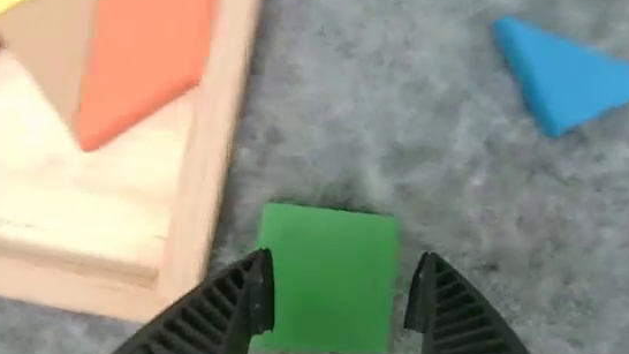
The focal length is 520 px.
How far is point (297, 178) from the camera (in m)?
0.14
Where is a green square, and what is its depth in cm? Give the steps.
Pixel: (328, 279)
Endpoints: (323, 351), (329, 209)
Apparent size = sqrt((329 - 323)**2 + (351 - 209)**2) = 142 px
Actual size ~ 3.6 cm
Depth = focal length * actual size / apparent size = 520 * 3.6 / 142 = 13.2 cm
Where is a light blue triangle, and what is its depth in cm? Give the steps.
Pixel: (567, 80)
Endpoints: (552, 135), (586, 46)
Apparent size = sqrt((586 - 552)**2 + (135 - 46)**2) = 95 px
Actual size ~ 2.6 cm
Depth = focal length * actual size / apparent size = 520 * 2.6 / 95 = 14.2 cm
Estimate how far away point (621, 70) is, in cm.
14.3
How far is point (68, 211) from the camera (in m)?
0.14
